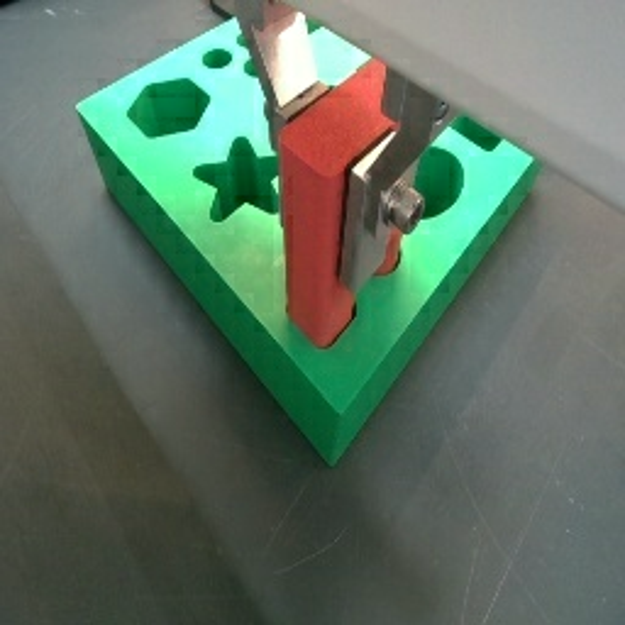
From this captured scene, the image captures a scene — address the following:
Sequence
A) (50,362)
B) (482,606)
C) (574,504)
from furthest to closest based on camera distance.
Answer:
1. (50,362)
2. (574,504)
3. (482,606)

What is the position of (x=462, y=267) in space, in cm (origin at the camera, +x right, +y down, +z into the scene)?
(8.7, -2.0, 21.1)

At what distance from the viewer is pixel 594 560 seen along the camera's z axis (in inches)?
6.96

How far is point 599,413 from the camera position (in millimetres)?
210

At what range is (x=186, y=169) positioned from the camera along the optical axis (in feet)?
0.727

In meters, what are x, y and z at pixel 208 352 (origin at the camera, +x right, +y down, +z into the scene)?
(-0.056, 0.016, 0.222)

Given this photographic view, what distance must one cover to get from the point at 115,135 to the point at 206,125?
0.055 meters

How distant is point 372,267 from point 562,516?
14.0cm

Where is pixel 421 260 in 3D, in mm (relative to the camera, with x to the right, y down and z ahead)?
(59, -21, 193)

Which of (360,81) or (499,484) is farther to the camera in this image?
(499,484)

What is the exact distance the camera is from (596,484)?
192mm

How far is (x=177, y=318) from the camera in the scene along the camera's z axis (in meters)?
0.232

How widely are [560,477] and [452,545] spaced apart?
66mm

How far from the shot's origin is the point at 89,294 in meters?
0.239

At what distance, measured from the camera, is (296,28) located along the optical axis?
122 millimetres

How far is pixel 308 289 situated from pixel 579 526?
16.0 centimetres

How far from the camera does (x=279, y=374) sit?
18.7 cm

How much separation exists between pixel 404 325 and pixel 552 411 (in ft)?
0.343

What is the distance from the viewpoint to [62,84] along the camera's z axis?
0.344 m

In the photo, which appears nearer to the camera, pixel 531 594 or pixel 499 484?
pixel 531 594

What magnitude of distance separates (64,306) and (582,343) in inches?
12.47

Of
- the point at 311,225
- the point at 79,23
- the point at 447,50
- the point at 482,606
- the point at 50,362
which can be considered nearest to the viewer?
the point at 447,50

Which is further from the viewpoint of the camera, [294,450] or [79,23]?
[79,23]
